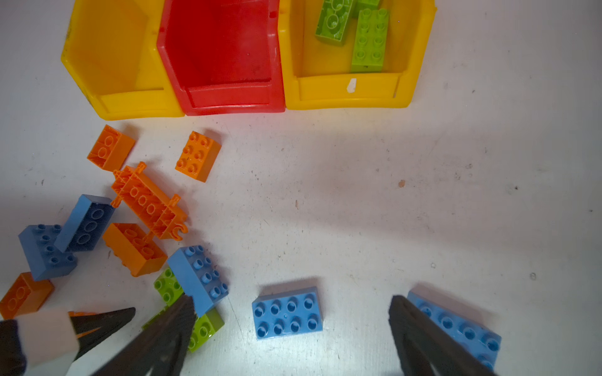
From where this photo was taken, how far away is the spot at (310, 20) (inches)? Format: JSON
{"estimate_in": 10.3}
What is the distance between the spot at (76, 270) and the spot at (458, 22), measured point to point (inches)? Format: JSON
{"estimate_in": 21.2}
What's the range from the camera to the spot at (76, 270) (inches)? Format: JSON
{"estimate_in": 10.8}
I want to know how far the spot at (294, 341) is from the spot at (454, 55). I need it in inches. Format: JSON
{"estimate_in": 12.8}
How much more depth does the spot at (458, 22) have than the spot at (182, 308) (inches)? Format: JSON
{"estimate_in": 5.7}
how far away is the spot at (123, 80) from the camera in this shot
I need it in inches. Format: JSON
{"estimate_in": 11.2}
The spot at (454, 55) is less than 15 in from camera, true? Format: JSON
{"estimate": true}
